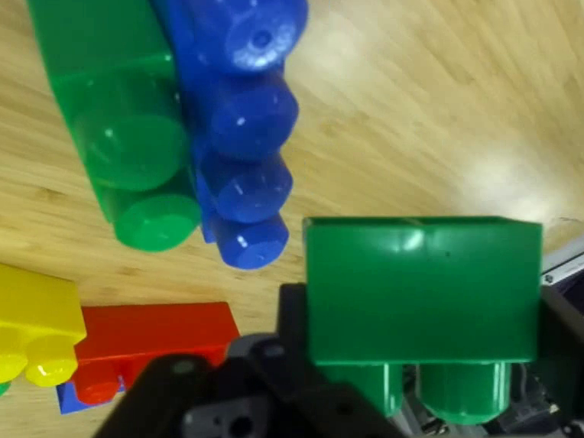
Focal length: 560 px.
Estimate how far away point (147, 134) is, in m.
0.141
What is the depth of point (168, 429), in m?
0.096
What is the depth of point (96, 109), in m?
0.139
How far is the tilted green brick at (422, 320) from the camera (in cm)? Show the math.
True size ≈ 6.0 cm
Edges: (309, 320), (537, 320)
Size in the image = 537 − 309 = 228 px
Distance = focal length × true size ÷ size in the image = 560 × 6.0 ÷ 228 = 14.7 cm
